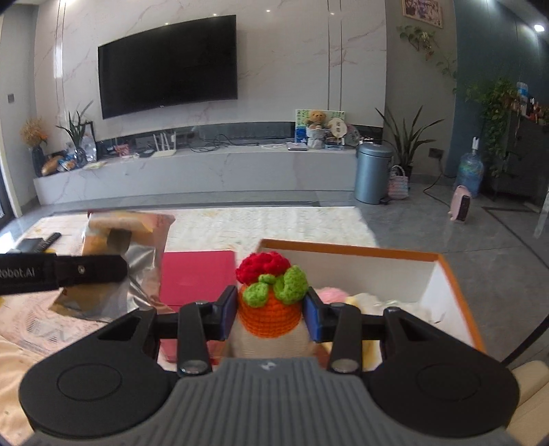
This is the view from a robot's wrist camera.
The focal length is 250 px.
I'm wondering how far point [336, 235] is from point [292, 277]. [metres]
It comes to 0.497 m.
How far is point [154, 260] from me, looking through this camera? [metres]
The camera is 0.161 m from point [154, 260].
Is point [336, 235] farther from the camera than point [306, 109], or is it the other way around?
My answer is point [306, 109].
